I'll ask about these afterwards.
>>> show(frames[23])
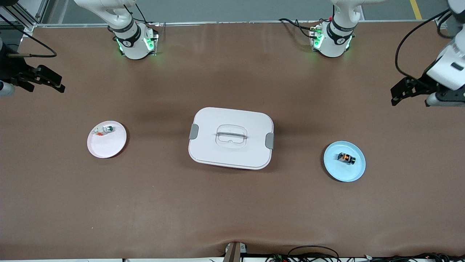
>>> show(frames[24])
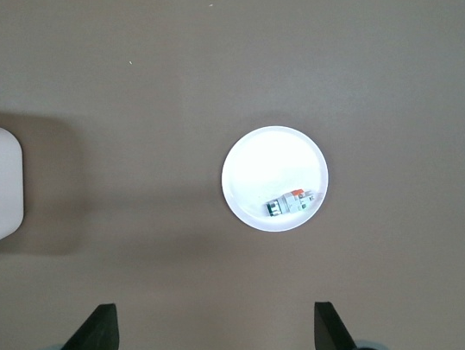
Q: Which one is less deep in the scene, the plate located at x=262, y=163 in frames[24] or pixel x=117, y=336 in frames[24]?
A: Pixel x=117, y=336 in frames[24].
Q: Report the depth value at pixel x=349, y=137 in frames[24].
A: Roughly 23.1 inches.
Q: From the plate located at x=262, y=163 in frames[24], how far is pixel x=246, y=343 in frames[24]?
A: Roughly 13.8 inches.
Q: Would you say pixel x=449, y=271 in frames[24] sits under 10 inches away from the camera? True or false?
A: False.
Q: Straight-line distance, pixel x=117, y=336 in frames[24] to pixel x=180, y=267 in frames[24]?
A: Roughly 19.0 inches.
